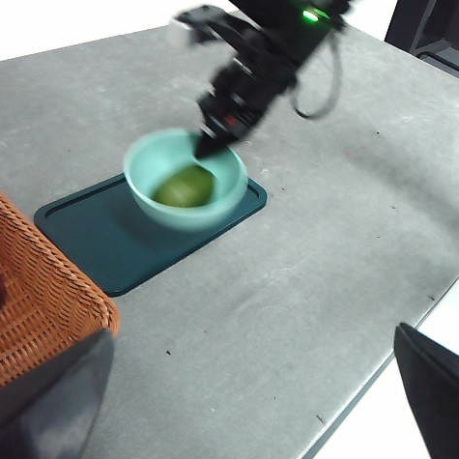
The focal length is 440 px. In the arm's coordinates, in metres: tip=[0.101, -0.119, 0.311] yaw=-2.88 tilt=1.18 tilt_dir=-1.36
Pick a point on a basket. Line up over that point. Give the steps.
Basket: pixel (26, 328)
Where the gripper would land: below the image
Error right in the image: about -0.187 m
Error up in the image: about 0.174 m
Image right, in the arm's axes = (cos(yaw), sin(yaw)) = (cos(-2.88), sin(-2.88)) = (-0.966, -0.259)
Image up, in the arm's axes = (-sin(yaw), cos(yaw)) = (0.259, -0.966)
Move = error right * image right + error up * image up = -0.187 * (-0.966, -0.259) + 0.174 * (0.259, -0.966) = (0.226, -0.120) m
Target = tip + move = (0.101, -0.119) + (0.226, -0.120) = (0.327, -0.239) m
Length of the move = sqrt(0.226^2 + (-0.120)^2) = 0.256 m
Lined up before the move (within 0.02 m)? 0.256 >= 0.02, so no
